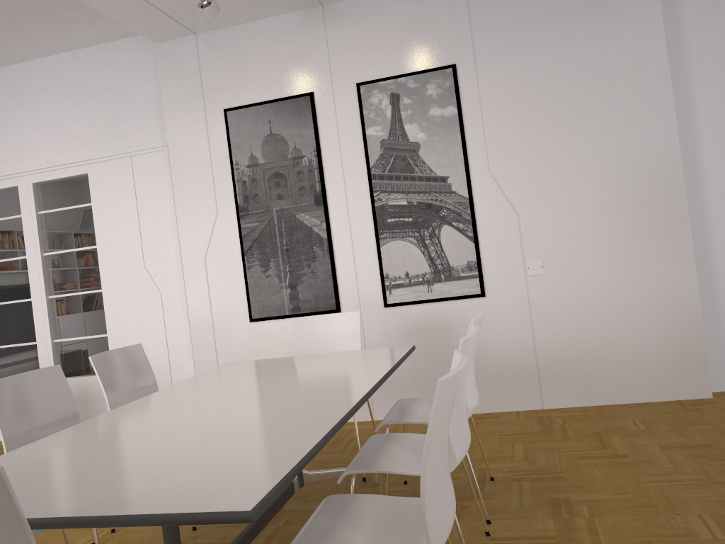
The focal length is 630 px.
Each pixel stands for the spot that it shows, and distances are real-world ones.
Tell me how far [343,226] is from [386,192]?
44 centimetres

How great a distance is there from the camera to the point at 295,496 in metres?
3.49

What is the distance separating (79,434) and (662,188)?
398cm

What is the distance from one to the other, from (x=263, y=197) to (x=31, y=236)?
2.42m

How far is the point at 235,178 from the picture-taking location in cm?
519

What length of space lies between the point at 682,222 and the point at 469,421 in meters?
2.08

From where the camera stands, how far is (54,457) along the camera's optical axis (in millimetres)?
2077

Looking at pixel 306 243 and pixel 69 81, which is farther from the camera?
pixel 69 81

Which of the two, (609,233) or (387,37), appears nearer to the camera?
(609,233)

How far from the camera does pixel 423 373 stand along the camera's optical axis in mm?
4870

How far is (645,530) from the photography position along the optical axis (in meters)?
2.59

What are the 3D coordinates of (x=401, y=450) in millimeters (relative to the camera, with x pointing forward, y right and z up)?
(2510, 154, -767)

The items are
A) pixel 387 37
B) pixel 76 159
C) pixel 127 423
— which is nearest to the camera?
pixel 127 423

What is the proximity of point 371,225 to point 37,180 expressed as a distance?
3247mm

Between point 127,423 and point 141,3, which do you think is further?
point 141,3

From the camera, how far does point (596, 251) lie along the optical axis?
4560mm

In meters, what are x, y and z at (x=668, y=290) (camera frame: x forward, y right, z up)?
(4.46, 2.17, -0.23)

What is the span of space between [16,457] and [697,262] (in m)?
4.40

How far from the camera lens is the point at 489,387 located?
476 cm

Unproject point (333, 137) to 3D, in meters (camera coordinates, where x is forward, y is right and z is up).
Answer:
(5.00, -0.23, 0.97)

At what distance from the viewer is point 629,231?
14.8 feet

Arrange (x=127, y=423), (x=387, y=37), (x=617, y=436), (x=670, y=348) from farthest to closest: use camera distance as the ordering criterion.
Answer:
(x=387, y=37) > (x=670, y=348) > (x=617, y=436) > (x=127, y=423)

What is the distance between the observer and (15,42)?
17.7 ft
